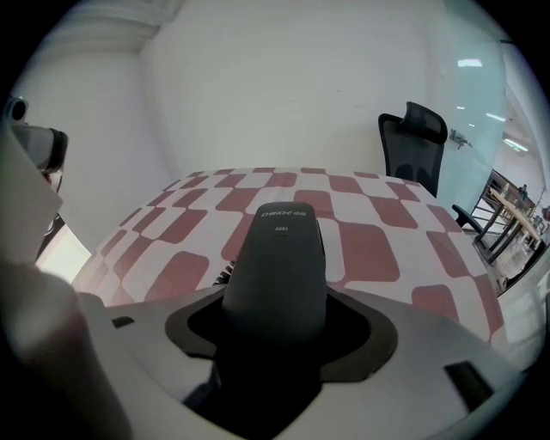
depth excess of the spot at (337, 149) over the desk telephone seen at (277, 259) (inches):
25.0
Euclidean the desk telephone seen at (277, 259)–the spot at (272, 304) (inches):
1.3
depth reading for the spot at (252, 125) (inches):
28.9
